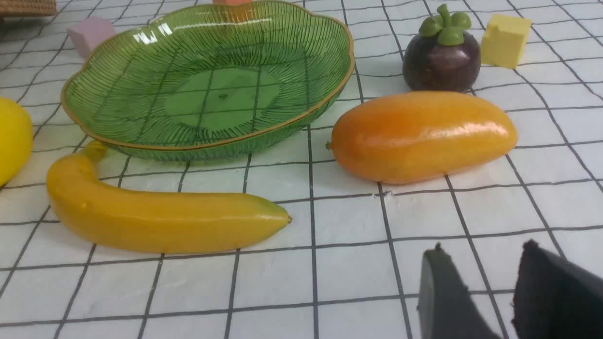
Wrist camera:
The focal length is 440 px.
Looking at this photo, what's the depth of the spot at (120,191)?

27.6 cm

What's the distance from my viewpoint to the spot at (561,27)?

42.2 cm

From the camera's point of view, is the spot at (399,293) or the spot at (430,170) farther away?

the spot at (430,170)

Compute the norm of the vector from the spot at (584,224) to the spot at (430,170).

9.2 cm

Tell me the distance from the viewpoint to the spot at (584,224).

25.3 cm

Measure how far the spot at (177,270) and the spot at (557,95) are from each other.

31.3 cm

